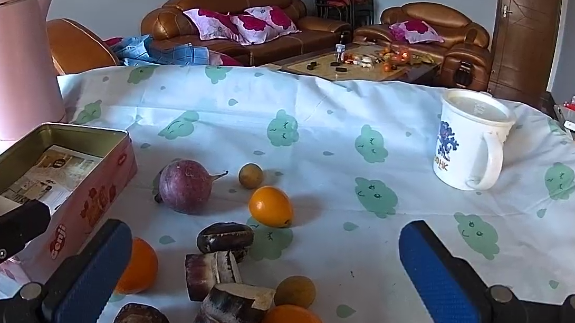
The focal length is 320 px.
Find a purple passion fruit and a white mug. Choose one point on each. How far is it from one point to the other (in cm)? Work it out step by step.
Purple passion fruit: pixel (184, 186), depth ≈ 27.4 cm
White mug: pixel (469, 145), depth ≈ 29.7 cm
Offset across the image ≈ 29.1 cm
Depth offset = 29.7 - 27.4 = 2.3 cm
Straight-line distance = sqrt(offset across the image^2 + depth offset^2) = sqrt(29.1^2 + 2.3^2) = 29.2 cm
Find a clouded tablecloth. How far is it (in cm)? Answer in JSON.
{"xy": [366, 103], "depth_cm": 43.9}
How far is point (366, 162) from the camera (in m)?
0.38
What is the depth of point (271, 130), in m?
0.44
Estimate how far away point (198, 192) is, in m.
0.28
